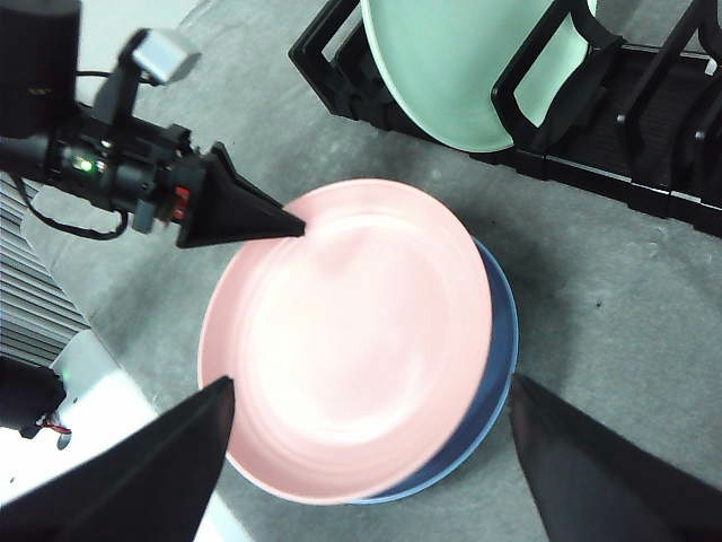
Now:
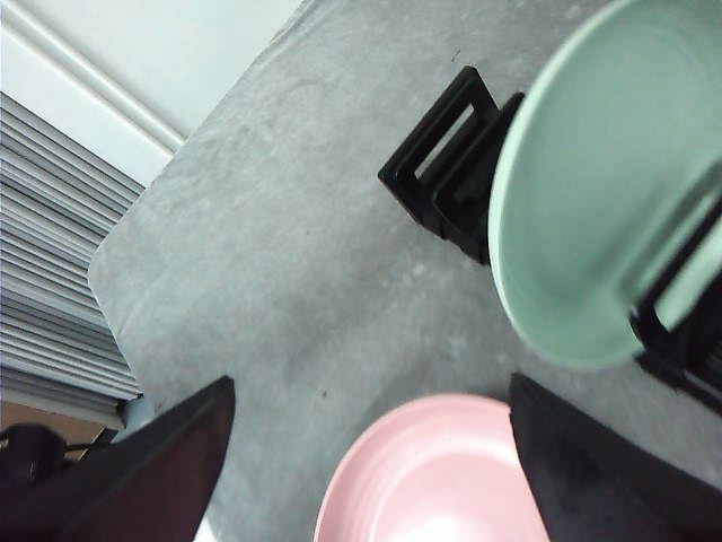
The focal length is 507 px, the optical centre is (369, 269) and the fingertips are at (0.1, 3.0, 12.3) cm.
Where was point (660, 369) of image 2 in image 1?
[529, 163]
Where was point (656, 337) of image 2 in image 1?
[519, 126]
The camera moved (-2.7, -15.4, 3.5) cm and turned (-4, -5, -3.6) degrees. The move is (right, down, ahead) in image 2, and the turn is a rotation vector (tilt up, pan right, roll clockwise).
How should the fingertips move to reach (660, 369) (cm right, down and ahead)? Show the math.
Same point in image 1: (529, 163)
Lens distortion: small
Without the rotation = (529, 163) rotated by (4, 5, 3.6) degrees = (590, 134)
Disparity in y = 134 − 369 = -235 px
Pixels from centre = 134 − 269 = -135 px
Depth = (focal length × move down − pixels from centre × move ahead) / disparity = (507 × (-15.4) − (-135) × 3.5) / (-235) = (-7807.8 − (-472.5)) / (-235) = -7335.3 / (-235) = 31.2 cm
Right of the camera ≈ 17.7 cm
Down from the camera ≈ 6.1 cm
From the fingertips = (right, down, depth) − fingertips = (17.7, 6.1, 31.2) − (0.1, 3.0, 12.3) = (17.6, 3.1, 18.9) cm
Between the fingers? no
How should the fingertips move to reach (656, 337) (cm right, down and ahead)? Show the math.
Same point in image 1: (519, 126)
Lens distortion: small
Without the rotation = (519, 126) rotated by (4, 5, 3.6) degrees = (583, 93)
Disparity in y = 93 − 337 = -244 px
Pixels from centre = 93 − 269 = -176 px
Depth = (focal length × move down − pixels from centre × move ahead) / disparity = (507 × (-15.4) − (-176) × 3.5) / (-244) = (-7807.8 − (-616)) / (-244) = -7191.8 / (-244) = 29.5 cm
Right of the camera ≈ 16.5 cm
Down from the camera ≈ 3.9 cm
From the fingertips = (right, down, depth) − fingertips = (16.5, 3.9, 29.5) − (0.1, 3.0, 12.3) = (16.4, 0.9, 17.2) cm
Between the fingers? no
